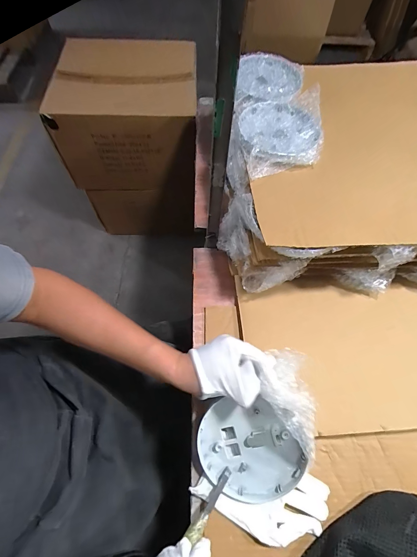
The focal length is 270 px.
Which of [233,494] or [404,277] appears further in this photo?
[404,277]

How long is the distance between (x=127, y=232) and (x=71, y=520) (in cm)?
105.3

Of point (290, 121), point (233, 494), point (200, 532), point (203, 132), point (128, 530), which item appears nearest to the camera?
point (200, 532)

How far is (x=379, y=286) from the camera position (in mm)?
451

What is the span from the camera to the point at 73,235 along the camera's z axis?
1307 mm

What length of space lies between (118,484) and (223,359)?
0.267 meters

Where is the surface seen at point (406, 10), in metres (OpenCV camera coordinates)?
(1.119, -1.514, 1.552)

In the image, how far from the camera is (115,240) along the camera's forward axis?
125.9cm

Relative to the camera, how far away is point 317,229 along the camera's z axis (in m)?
0.504

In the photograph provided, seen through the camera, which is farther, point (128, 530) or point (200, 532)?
point (128, 530)

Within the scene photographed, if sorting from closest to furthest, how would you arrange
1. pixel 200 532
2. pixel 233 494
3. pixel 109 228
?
pixel 200 532
pixel 233 494
pixel 109 228

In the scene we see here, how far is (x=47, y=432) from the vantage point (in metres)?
0.368

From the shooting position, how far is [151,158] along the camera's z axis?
0.887 metres

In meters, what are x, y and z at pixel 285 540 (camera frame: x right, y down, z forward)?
(0.091, 0.309, 0.323)

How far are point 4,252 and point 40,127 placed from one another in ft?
4.765

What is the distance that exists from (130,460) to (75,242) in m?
1.108

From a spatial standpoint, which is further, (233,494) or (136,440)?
(136,440)

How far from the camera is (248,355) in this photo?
334 millimetres

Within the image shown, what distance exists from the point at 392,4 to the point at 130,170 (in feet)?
5.984

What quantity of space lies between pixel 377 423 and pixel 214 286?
0.308 m

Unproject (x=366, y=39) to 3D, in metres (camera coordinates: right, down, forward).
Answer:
(1.010, -1.525, 1.747)

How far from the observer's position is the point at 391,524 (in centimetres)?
31.6

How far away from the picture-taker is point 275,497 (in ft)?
1.117
